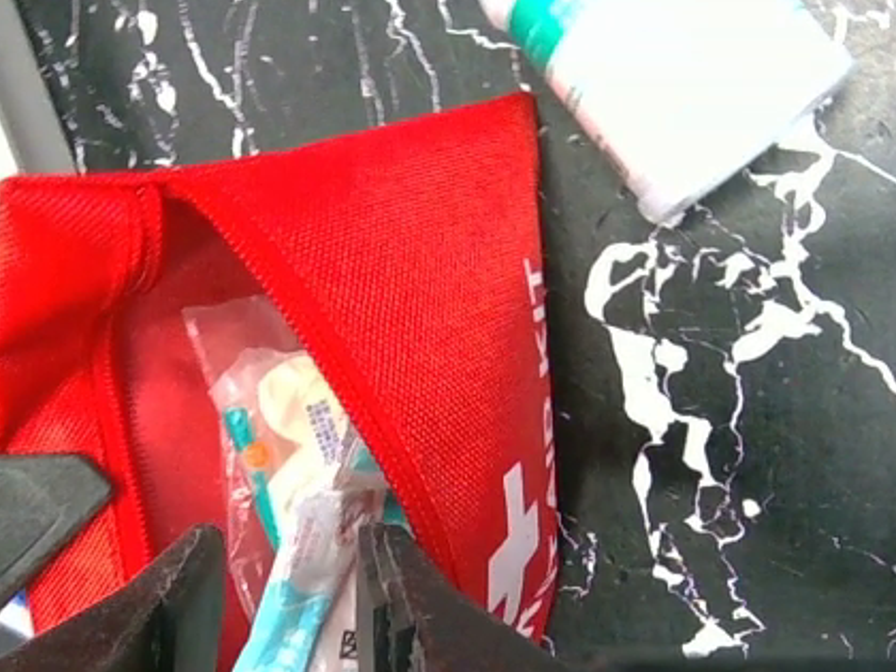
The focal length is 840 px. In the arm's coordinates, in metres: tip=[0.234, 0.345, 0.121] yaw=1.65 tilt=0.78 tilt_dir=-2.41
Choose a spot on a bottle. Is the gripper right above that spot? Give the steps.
Bottle: pixel (681, 48)
Spot straight below the gripper: (383, 480)
Offset right in the image ≈ 0.047 m
Offset up in the image ≈ 0.087 m
Image right, in the arm's axes = (cos(yaw), sin(yaw)) = (cos(1.65), sin(1.65)) = (-0.079, 0.997)
Image up, in the arm's axes = (-sin(yaw), cos(yaw)) = (-0.997, -0.079)
Move = offset right · image right + offset up · image up = 0.047 · (-0.079, 0.997) + 0.087 · (-0.997, -0.079) = (-0.090, 0.040) m
New position = tip + move = (0.234, 0.345) + (-0.090, 0.040) = (0.144, 0.385) m
Length of the move = √((-0.090)² + 0.040²) = 0.098 m
Lined up (within 0.02 m)? 0.098 ≥ 0.02, so no
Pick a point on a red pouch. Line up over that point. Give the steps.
Red pouch: pixel (391, 240)
Spot straight below the gripper: (383, 480)
Offset right in the image ≈ 0.005 m
Offset up in the image ≈ 0.051 m
Image right, in the arm's axes = (cos(yaw), sin(yaw)) = (cos(1.65), sin(1.65)) = (-0.079, 0.997)
Image up, in the arm's axes = (-sin(yaw), cos(yaw)) = (-0.997, -0.079)
Move = offset right · image right + offset up · image up = 0.005 · (-0.079, 0.997) + 0.051 · (-0.997, -0.079) = (-0.051, 0.001) m
New position = tip + move = (0.234, 0.345) + (-0.051, 0.001) = (0.183, 0.346) m
Length of the move = √((-0.051)² + 0.001²) = 0.051 m
Already lined up (within 0.02 m)? 0.051 ≥ 0.02, so no
